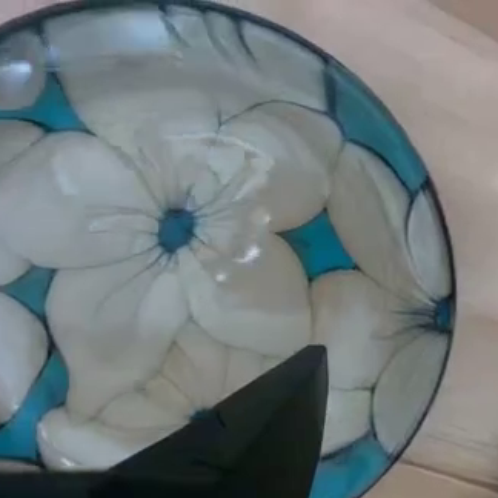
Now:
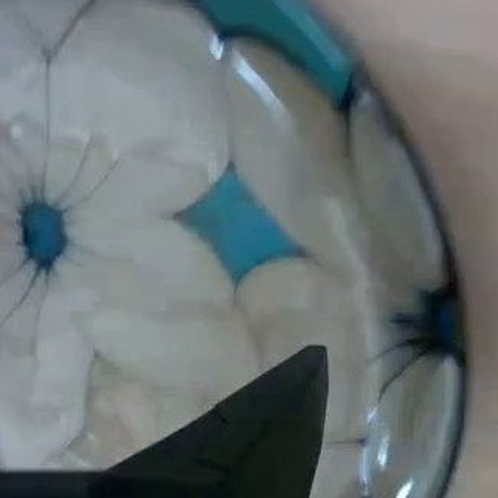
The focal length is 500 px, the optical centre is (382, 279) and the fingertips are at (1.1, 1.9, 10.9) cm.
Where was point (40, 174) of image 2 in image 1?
[186, 192]
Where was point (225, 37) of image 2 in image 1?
[347, 141]
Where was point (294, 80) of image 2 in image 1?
[387, 174]
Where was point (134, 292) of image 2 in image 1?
[233, 275]
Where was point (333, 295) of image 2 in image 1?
[374, 293]
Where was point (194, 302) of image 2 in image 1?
[276, 290]
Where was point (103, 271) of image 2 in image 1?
[215, 261]
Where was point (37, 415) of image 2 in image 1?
[119, 361]
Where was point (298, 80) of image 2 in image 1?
[390, 175]
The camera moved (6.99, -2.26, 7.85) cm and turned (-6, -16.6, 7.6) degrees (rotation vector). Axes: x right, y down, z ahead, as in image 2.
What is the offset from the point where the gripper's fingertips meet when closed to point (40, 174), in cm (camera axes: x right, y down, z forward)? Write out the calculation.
Match in image 1: (186, 192)
Lens distortion: small
Without the rotation = (186, 192) rotated by (6, 16.6, -7.6) degrees = (325, 161)
Disparity in x = 325 - 40 = 285 px
Pixels from centre = 325 - 382 = -57 px
Depth = (focal length * move right - pixels from centre * move ahead) / disparity = (500 * 6.99 - (-57) * 7.85) / 285 = (3495 - (-447.45)) / 285 = 3942.45 / 285 = 13.8 cm
Right of the camera = (x - centre x) * depth / focal length = (40 - 382) * 13.8 / 500 = -9.4 cm
Down from the camera = (y - centre y) * depth / focal length = (174 - 279) * 13.8 / 500 = -2.9 cm
From the fingertips = (right, down, depth) - fingertips = (-9.4, -2.9, 13.8) - (1.1, 1.9, 10.9) = (-10.5, -4.8, 2.9) cm
Would closing now pinch that exact spot? no
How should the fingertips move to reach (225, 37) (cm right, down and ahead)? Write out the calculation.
Match in image 1: (347, 141)
Lens distortion: small
Without the rotation = (347, 141) rotated by (6, 16.6, -7.6) degrees = (472, 76)
Disparity in x = 472 - 225 = 247 px
Pixels from centre = 472 - 382 = 90 px
Depth = (focal length * move right - pixels from centre * move ahead) / disparity = (500 * 6.99 - 90 * 7.85) / 247 = (3495 - 706.5) / 247 = 2788.5 / 247 = 11.3 cm
Right of the camera = (x - centre x) * depth / focal length = (225 - 382) * 11.3 / 500 = -3.5 cm
Down from the camera = (y - centre y) * depth / focal length = (37 - 279) * 11.3 / 500 = -5.5 cm
From the fingertips = (right, down, depth) - fingertips = (-3.5, -5.5, 11.3) - (1.1, 1.9, 10.9) = (-4.6, -7.4, 0.4) cm
Would closing now pinch that exact spot? no
